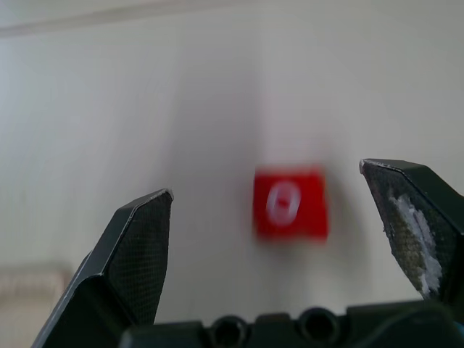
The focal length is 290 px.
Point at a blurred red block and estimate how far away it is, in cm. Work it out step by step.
Position in the image: (290, 203)
Edge pixels: (254, 204), (325, 204)
Size in pixels = 325 - 254 = 71 px
Physical size ≈ 2.8 cm
Depth = focal length × physical size / size in pixels = 290 × 2.8 / 71 = 11.4 cm
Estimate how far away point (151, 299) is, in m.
0.08
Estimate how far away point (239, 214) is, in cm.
11.7
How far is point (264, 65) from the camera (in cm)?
15.7
